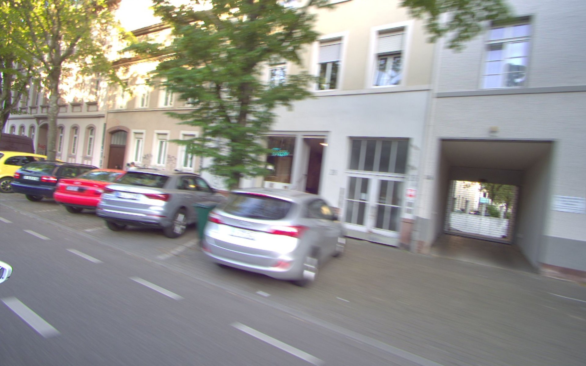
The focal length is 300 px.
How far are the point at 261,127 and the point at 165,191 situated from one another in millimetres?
2657

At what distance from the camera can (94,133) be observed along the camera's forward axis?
19924 mm

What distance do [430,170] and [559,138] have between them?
3097 millimetres

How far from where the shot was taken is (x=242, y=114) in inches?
285

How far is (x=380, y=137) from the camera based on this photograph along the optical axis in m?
10.2

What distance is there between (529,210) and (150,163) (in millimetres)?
17629

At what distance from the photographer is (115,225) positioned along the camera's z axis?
7.33 metres

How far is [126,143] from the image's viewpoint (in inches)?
703

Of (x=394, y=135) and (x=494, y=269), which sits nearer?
(x=494, y=269)

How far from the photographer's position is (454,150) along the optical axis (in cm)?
1114

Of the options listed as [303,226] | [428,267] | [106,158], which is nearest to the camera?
[303,226]

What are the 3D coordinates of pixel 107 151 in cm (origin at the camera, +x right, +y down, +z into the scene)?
(-1180, -242, 1908)

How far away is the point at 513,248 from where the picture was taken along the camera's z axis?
12.1 metres

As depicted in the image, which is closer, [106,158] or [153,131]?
[153,131]

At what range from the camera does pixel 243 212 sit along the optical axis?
4786 millimetres

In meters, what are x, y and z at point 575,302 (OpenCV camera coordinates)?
(5.48, 2.08, 5.88)

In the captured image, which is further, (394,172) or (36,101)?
(36,101)

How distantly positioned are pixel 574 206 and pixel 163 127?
1689 centimetres

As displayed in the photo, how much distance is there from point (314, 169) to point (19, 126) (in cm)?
2765

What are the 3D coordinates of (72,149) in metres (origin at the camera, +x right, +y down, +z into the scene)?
(-15.98, -2.92, 21.74)

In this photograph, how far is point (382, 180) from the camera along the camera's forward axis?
10.2 meters

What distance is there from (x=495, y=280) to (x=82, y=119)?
80.8 ft

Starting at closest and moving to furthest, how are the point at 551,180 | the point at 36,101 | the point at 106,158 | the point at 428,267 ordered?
the point at 428,267
the point at 551,180
the point at 106,158
the point at 36,101
